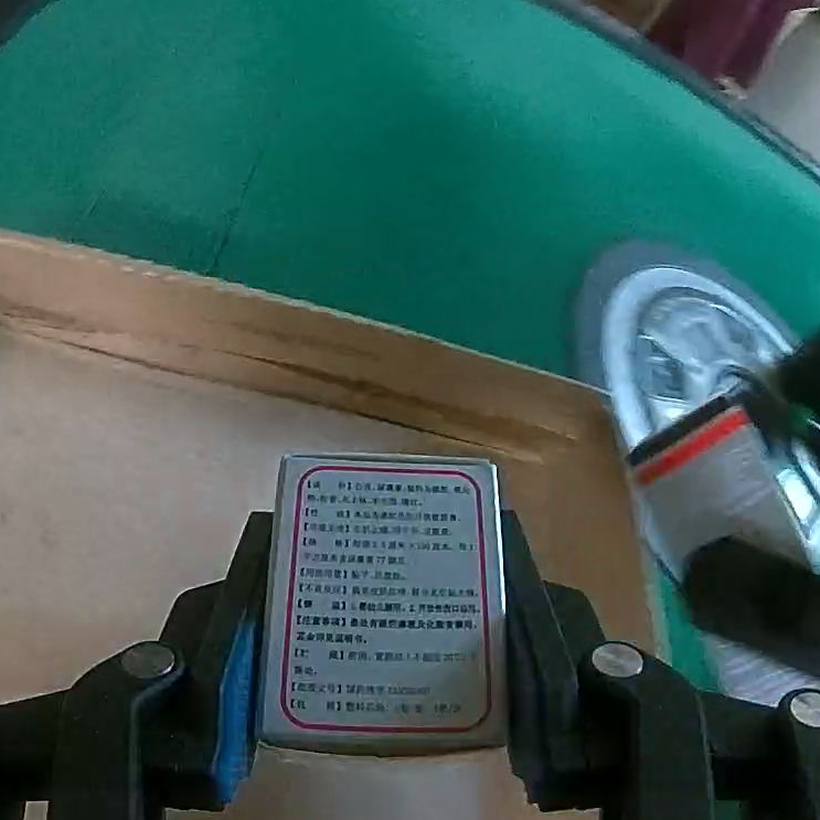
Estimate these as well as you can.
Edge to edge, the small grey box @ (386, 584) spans 3.4 centimetres.
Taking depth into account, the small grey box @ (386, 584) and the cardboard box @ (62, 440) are 10.5 centimetres apart.
